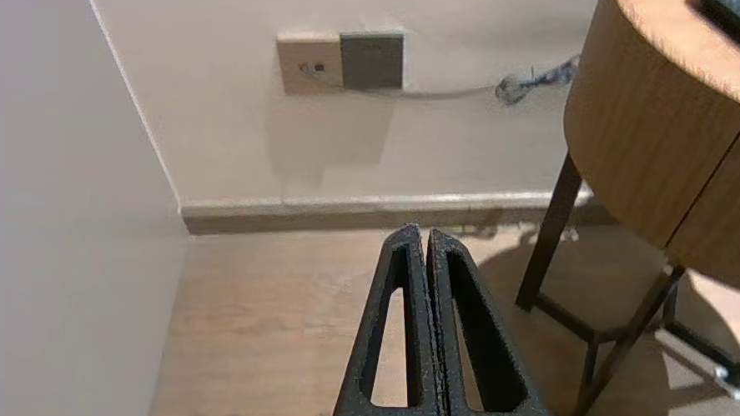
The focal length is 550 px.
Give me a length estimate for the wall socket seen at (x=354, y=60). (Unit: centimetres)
~18.9 centimetres.

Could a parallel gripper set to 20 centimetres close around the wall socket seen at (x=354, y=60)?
Yes.

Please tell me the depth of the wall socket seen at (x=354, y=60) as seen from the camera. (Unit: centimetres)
~83.2 centimetres.

